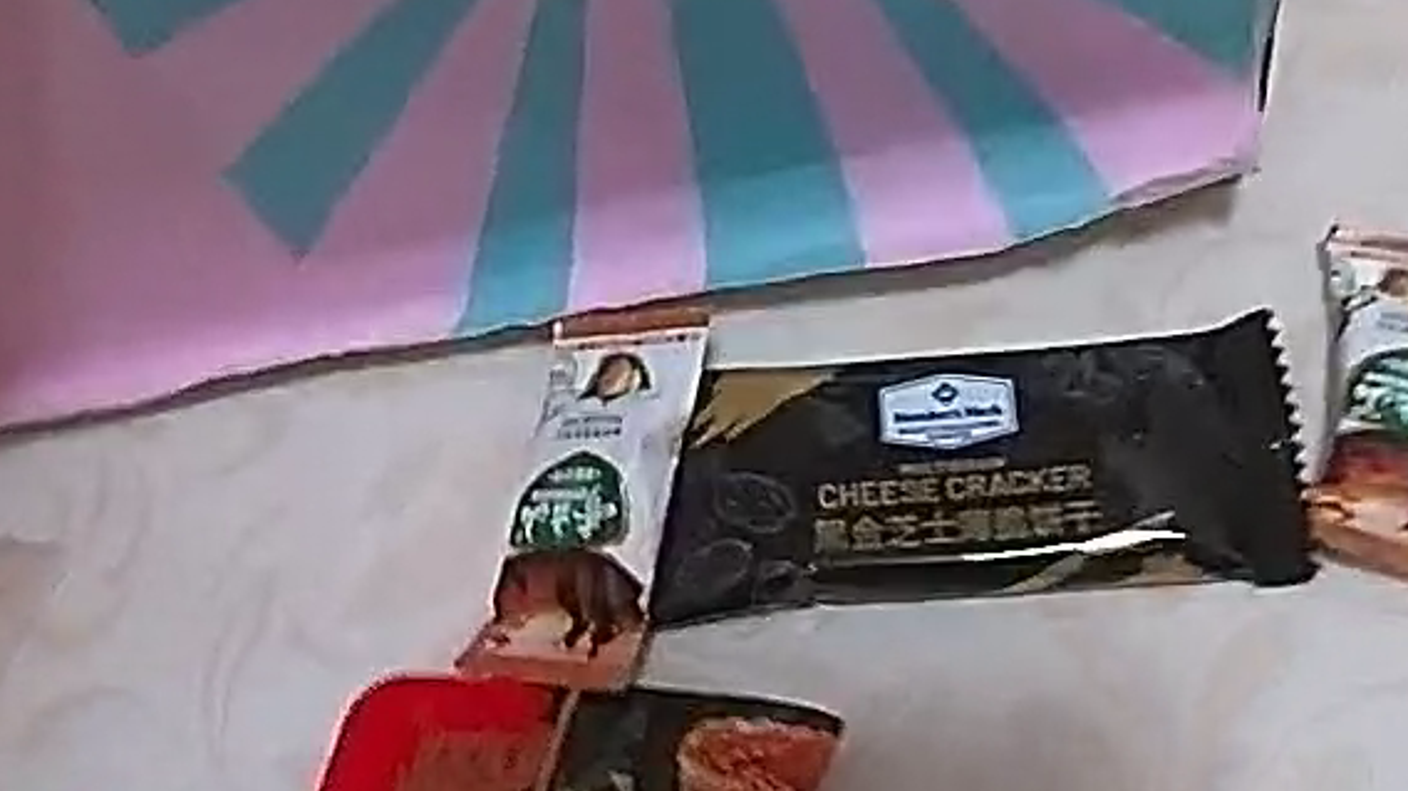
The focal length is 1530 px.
### What is the real-world size of the black packet located at (x=1052, y=462) at its longest? Use millimetres. Digits only.
86

### Taking depth into account, what's the distance between the small packet located at (x=1396, y=494) and the black packet located at (x=1052, y=462)? Use millimetres. Digits only.
48

